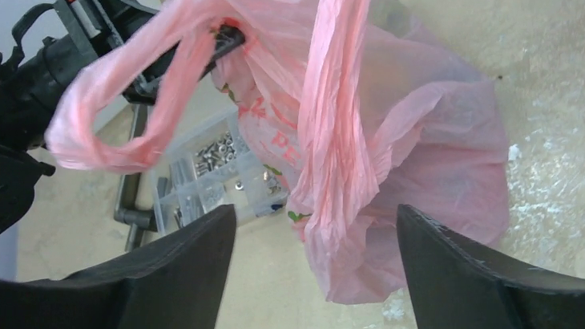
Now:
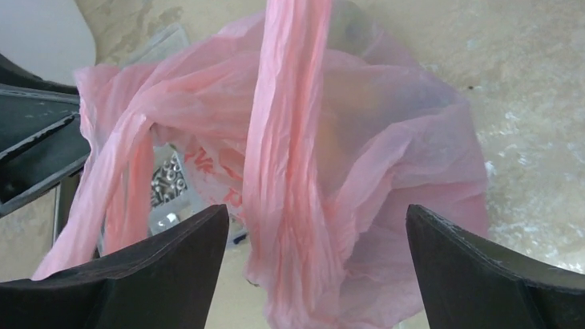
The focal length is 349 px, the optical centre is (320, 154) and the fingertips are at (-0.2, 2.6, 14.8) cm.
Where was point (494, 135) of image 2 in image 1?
[520, 120]
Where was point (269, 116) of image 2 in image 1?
[328, 49]
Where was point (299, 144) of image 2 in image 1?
[346, 79]
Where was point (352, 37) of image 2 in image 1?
[393, 23]
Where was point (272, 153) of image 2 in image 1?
[328, 81]
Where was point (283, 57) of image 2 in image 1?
[341, 3]
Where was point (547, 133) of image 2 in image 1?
[573, 120]
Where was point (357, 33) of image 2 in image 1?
[398, 21]
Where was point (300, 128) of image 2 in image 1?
[347, 67]
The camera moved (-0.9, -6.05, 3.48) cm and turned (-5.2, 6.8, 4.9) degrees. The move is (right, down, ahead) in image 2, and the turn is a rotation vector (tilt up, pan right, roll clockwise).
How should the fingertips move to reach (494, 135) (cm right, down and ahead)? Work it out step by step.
Same point in image 1: (520, 120)
Lens distortion: small
With the camera's turn undone = (520, 120) rotated by (5.2, -6.8, -4.9) degrees = (466, 76)
Disparity in y = 76 - 135 = -59 px
Pixels from centre = 76 - 154 = -78 px
Depth = (focal length * move down - pixels from centre * move ahead) / disparity = (349 * (-6.05) - (-78) * 3.48) / (-59) = (-2111.45 - (-271.44)) / (-59) = -1840.01 / (-59) = 31.2 cm
Right of the camera = (x - centre x) * depth / focal length = (494 - 320) * 31.2 / 349 = 15.6 cm
Down from the camera = (y - centre y) * depth / focal length = (135 - 154) * 31.2 / 349 = -1.7 cm
From the fingertips = (right, down, depth) - fingertips = (15.6, -1.7, 31.2) - (-0.2, 2.6, 14.8) = (15.8, -4.3, 16.4) cm
If I closed now, would that point be between the fingertips? no
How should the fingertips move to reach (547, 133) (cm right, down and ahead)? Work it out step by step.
Same point in image 1: (573, 120)
Lens distortion: small
With the camera's turn undone = (573, 120) rotated by (5.2, -6.8, -4.9) degrees = (513, 73)
Disparity in y = 73 - 133 = -60 px
Pixels from centre = 73 - 154 = -81 px
Depth = (focal length * move down - pixels from centre * move ahead) / disparity = (349 * (-6.05) - (-81) * 3.48) / (-60) = (-2111.45 - (-281.88)) / (-60) = -1829.57 / (-60) = 30.5 cm
Right of the camera ~ 20.1 cm
Down from the camera ~ -1.8 cm
From the fingertips = (right, down, depth) - fingertips = (20.1, -1.8, 30.5) - (-0.2, 2.6, 14.8) = (20.3, -4.4, 15.7) cm
If I closed now, would that point be between the fingertips? no
